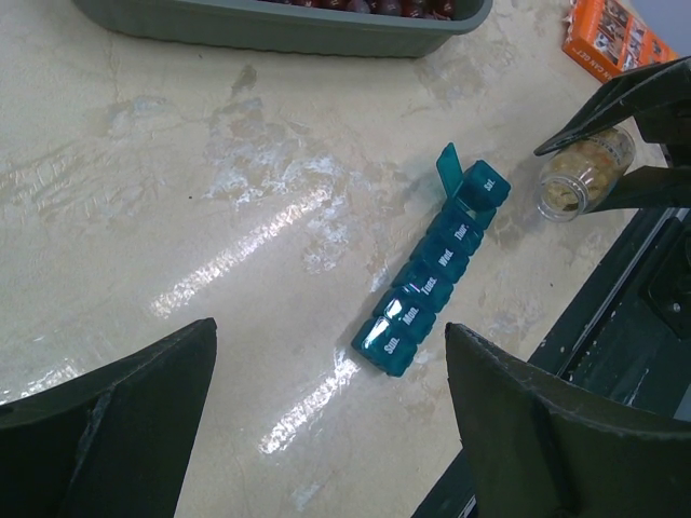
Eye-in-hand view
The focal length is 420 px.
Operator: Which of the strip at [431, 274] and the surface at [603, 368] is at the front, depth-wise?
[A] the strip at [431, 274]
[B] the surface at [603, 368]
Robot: A
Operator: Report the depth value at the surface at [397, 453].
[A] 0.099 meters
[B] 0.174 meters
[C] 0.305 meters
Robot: C
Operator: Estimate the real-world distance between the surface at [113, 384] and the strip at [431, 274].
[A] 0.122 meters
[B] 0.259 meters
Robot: B
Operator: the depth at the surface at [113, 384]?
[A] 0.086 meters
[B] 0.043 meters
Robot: A
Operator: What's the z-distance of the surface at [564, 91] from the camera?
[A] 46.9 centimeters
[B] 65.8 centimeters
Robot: A
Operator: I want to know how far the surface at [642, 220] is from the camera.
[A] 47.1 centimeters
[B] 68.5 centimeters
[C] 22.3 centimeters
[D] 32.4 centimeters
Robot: A
